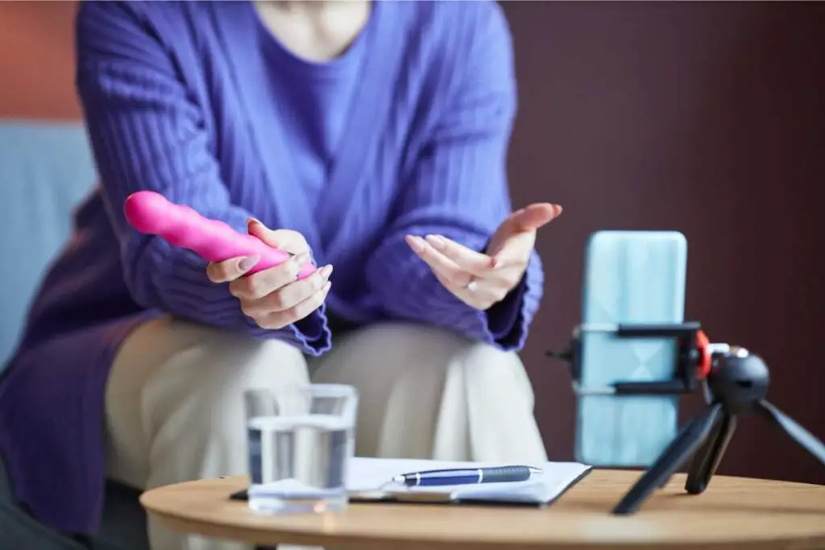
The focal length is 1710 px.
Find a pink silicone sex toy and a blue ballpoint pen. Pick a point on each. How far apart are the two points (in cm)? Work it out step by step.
Pink silicone sex toy: at (199, 233), depth ≈ 136.3 cm
Blue ballpoint pen: at (469, 476), depth ≈ 137.0 cm
Gap across the image ≈ 29.0 cm
Depth gap = 137.0 - 136.3 = 0.7 cm
Straight-line distance = sqrt(gap across the image^2 + depth gap^2) = sqrt(29.0^2 + 0.7^2) = 29.0 cm
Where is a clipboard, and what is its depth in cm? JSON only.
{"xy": [462, 494], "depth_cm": 132.3}
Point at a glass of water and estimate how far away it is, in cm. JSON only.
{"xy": [300, 447], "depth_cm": 126.1}
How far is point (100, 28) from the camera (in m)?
1.983
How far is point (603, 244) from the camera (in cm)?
139.8
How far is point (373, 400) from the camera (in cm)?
174.3
